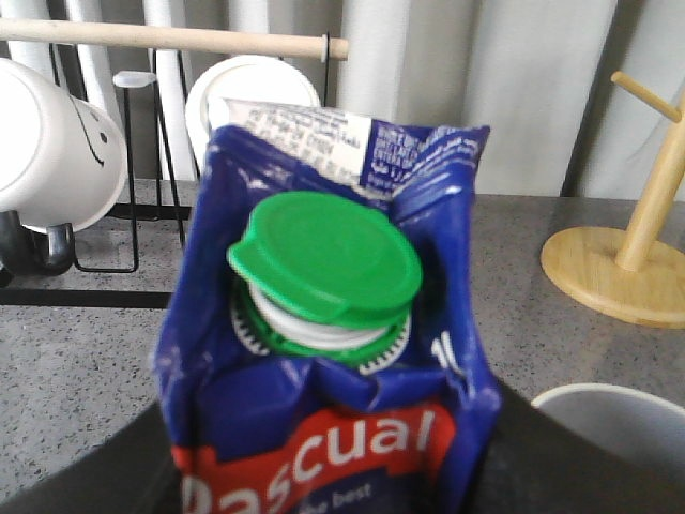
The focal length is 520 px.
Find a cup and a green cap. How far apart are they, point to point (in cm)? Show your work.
Cup: at (632, 423), depth ≈ 18.9 cm
Green cap: at (322, 254), depth ≈ 7.9 cm
Offset across the image ≈ 12.4 cm
Depth offset = 18.9 - 7.9 = 11.0 cm
Distance = sqrt(offset across the image^2 + depth offset^2) = sqrt(12.4^2 + 11.0^2) = 16.6 cm
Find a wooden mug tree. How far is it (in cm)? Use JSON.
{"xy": [622, 273], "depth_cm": 42.2}
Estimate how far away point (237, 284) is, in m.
0.080
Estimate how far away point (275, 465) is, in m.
0.074
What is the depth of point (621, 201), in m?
0.560
